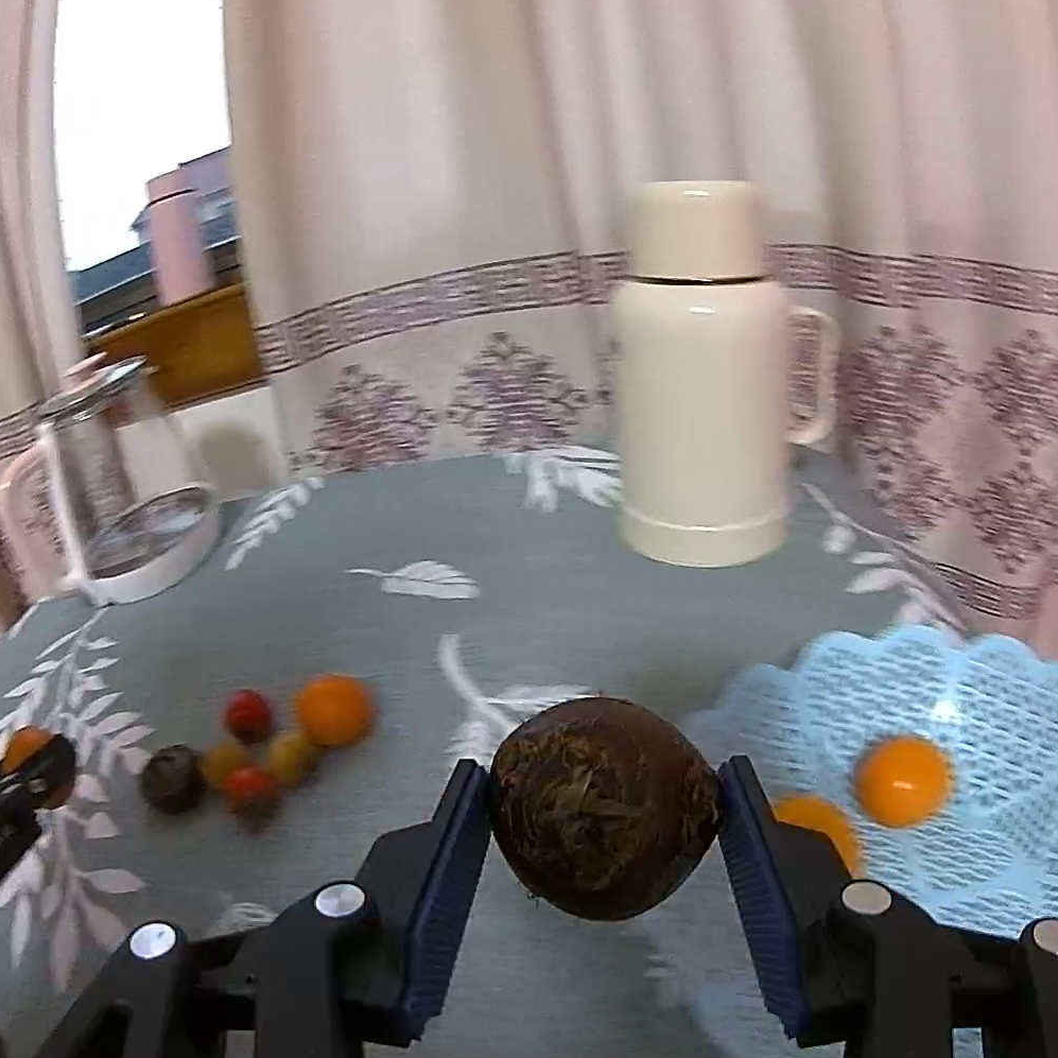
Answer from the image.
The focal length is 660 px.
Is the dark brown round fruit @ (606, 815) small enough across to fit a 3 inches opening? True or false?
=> true
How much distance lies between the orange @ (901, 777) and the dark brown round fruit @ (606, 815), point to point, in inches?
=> approx. 7.0 inches
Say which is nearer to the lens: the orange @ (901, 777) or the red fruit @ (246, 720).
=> the orange
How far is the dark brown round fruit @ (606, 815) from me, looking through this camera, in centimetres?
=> approx. 10.1 centimetres
